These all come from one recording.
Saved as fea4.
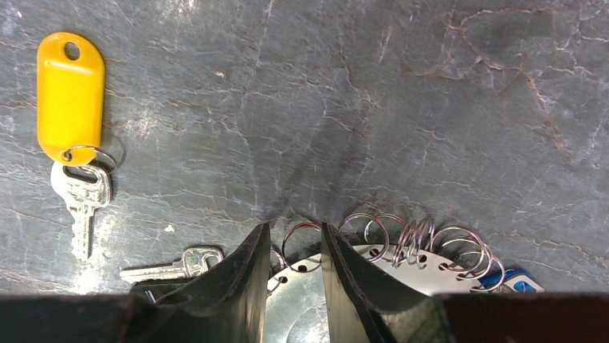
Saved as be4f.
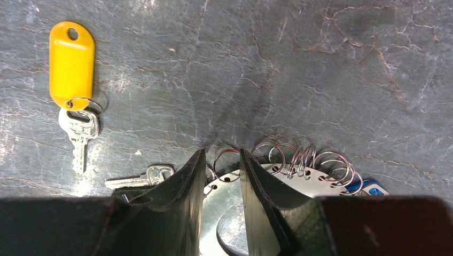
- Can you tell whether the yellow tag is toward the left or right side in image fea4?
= left
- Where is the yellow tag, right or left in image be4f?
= left
